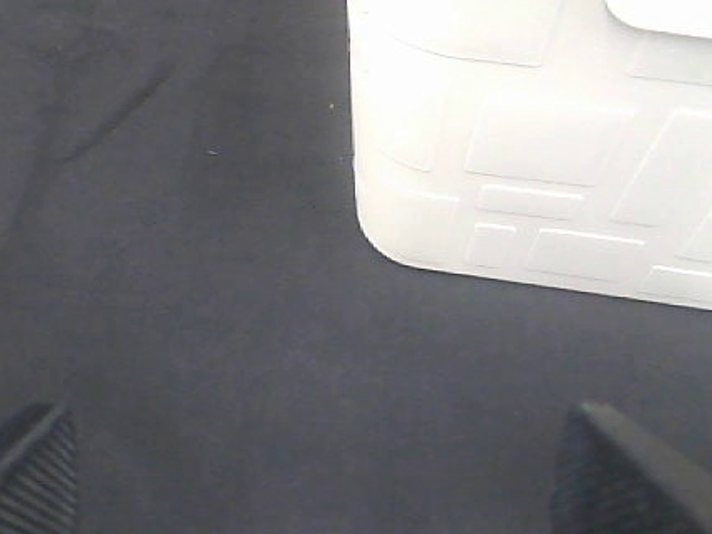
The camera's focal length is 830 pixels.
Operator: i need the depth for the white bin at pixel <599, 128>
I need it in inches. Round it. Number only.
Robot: 11
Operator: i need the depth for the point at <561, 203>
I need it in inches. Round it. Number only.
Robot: 12
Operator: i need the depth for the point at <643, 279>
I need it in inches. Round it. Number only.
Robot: 14
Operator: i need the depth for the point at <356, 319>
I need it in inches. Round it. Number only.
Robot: 14
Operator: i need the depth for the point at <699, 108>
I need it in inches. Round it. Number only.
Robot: 10
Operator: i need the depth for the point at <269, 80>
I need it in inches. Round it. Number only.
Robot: 17
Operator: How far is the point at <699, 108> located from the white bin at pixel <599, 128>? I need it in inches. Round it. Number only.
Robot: 1
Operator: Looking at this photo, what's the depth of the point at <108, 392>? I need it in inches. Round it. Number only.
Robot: 13
